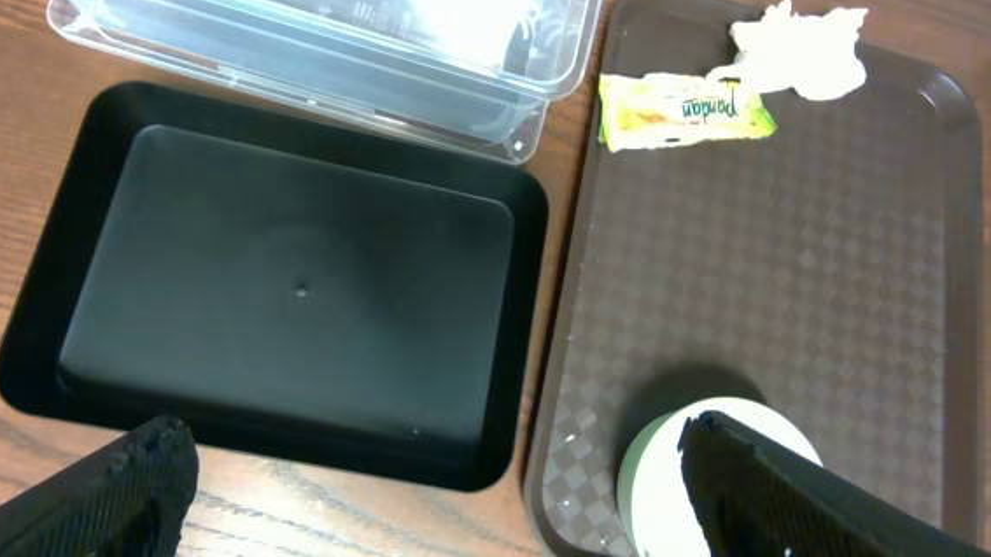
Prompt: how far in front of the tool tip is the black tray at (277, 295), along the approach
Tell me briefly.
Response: Roughly 22.2cm ahead of the tips.

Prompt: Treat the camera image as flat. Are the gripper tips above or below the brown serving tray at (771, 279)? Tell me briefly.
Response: The gripper tips appear below the brown serving tray at (771, 279) in the camera image.

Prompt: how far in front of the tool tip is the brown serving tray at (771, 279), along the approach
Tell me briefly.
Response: Roughly 27.0cm ahead of the tips.

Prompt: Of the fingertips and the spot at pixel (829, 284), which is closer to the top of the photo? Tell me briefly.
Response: The spot at pixel (829, 284) is nearer the top of the photo than the fingertips.

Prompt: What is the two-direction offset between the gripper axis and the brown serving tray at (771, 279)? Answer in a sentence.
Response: Go 23.2cm right and 12.2cm down.

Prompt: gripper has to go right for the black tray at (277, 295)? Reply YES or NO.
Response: NO

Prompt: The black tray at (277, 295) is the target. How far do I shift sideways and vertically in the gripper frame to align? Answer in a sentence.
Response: Move 9.5cm left and 10.6cm down.

